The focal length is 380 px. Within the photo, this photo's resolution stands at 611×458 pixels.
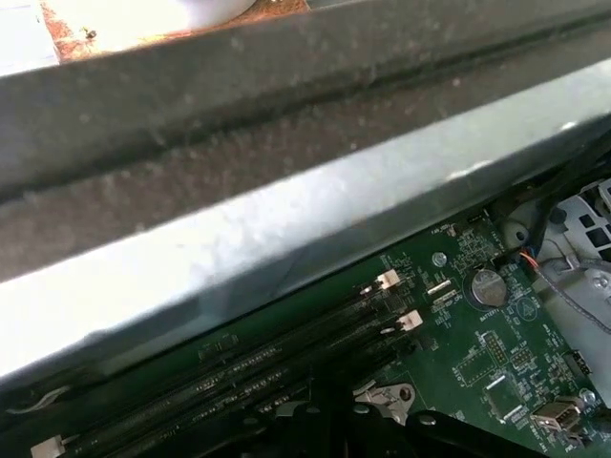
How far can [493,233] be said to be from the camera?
212 mm

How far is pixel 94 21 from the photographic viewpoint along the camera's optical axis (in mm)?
215

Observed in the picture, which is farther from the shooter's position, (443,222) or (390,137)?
(443,222)

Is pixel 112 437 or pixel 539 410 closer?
pixel 112 437

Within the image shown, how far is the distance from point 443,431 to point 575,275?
0.192m

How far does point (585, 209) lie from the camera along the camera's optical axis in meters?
0.227

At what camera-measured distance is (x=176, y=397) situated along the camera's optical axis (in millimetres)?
152

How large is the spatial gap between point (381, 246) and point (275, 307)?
6.1cm

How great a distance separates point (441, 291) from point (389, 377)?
0.052m

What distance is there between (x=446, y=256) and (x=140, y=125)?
0.196 meters

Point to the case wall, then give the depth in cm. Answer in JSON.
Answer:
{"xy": [285, 219], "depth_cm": 2.8}

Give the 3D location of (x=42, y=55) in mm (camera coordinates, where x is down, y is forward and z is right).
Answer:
(-100, 211, -149)

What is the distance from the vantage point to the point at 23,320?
0.074 feet

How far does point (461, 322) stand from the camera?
0.190 m

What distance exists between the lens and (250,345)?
165 mm

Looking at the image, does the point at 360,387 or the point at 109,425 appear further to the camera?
the point at 360,387

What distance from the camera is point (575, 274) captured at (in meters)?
0.232

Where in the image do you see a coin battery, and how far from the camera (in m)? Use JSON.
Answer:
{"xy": [487, 287], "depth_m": 0.193}

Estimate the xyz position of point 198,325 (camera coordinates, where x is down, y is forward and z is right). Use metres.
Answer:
(0.039, 0.159, -0.045)
